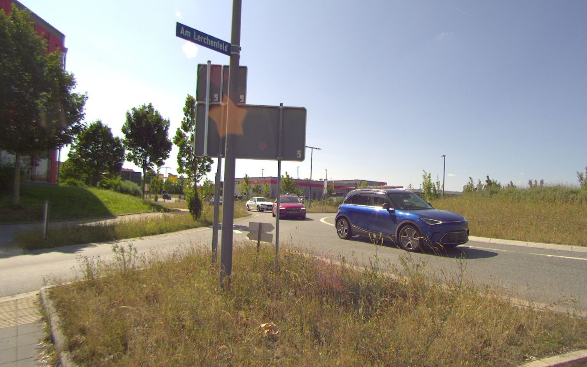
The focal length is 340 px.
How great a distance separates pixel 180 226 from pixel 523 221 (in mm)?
13410

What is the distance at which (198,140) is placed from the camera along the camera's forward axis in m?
5.69

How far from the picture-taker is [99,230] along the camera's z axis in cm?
1043

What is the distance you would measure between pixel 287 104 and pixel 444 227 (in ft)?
18.7

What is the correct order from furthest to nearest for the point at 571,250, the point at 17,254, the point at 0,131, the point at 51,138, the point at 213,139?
the point at 51,138
the point at 0,131
the point at 571,250
the point at 17,254
the point at 213,139

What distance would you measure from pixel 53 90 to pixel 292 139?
500 inches

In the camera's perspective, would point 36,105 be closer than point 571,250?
No

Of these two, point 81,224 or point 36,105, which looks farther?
point 36,105

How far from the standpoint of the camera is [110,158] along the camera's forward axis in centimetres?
4360

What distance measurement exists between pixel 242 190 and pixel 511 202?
209 feet

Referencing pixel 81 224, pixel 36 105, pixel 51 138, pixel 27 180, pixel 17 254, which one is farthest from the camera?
pixel 27 180

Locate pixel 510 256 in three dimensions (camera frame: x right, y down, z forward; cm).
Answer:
(514, 165, 799)

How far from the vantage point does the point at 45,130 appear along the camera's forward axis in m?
14.0

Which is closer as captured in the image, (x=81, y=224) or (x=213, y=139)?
(x=213, y=139)

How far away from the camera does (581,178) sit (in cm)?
1761

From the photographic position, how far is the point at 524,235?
35.1 feet

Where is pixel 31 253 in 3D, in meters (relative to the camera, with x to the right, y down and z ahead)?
(-6.04, 1.55, 7.64)

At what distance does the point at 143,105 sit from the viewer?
28.5 m

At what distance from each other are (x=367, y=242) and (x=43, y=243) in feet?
29.2

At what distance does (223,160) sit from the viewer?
4.02 metres

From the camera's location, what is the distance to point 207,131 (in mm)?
5730

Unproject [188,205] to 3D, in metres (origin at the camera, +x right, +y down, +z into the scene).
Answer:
(-5.35, 1.09, 16.96)

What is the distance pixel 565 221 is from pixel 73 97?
20908 millimetres
